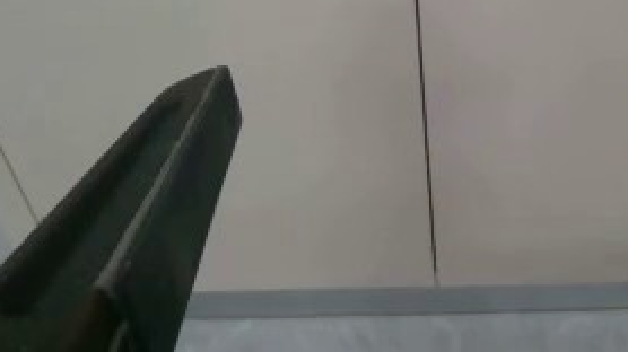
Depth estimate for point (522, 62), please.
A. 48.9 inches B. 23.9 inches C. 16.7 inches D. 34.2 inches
B. 23.9 inches
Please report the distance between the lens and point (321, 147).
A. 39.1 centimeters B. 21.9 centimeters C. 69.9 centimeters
C. 69.9 centimeters
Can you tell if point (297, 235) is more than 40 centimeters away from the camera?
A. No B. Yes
B. Yes
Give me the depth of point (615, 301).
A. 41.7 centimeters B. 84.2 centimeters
B. 84.2 centimeters
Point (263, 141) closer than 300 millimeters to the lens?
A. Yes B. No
B. No
